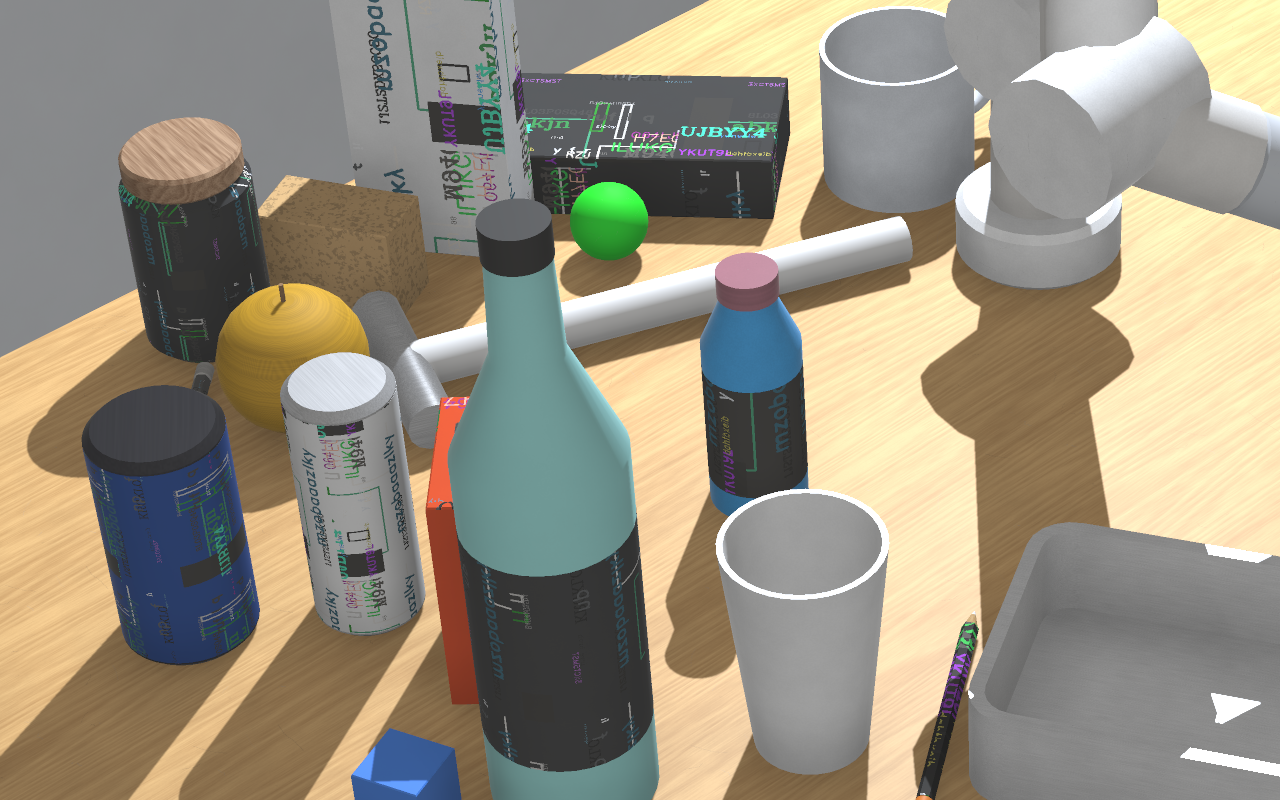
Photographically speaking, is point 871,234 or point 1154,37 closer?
point 1154,37

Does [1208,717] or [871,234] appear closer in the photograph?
[1208,717]

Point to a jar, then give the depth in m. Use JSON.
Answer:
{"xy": [190, 232], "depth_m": 1.675}

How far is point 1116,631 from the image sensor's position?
1507mm

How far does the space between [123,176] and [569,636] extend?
45.0cm

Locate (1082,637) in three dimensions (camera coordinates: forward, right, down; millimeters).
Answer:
(1506, 204, 110)

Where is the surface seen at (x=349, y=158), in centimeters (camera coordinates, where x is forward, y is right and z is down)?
(209.2, -18.7, -15.5)

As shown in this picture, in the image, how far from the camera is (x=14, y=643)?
1559 millimetres

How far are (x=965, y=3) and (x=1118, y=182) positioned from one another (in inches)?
10.98

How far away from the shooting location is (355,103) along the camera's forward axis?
5.746ft

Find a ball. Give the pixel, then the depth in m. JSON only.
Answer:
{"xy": [609, 221], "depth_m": 1.754}

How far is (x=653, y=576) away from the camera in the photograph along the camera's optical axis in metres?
1.566

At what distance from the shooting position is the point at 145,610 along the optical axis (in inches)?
59.65

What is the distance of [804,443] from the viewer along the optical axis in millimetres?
1586

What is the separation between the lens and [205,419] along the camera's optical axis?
58.54 inches

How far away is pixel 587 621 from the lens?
1357mm

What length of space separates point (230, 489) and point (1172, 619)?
43.9 centimetres

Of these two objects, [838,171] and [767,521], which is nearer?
[767,521]

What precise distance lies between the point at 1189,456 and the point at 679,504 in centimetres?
25.3
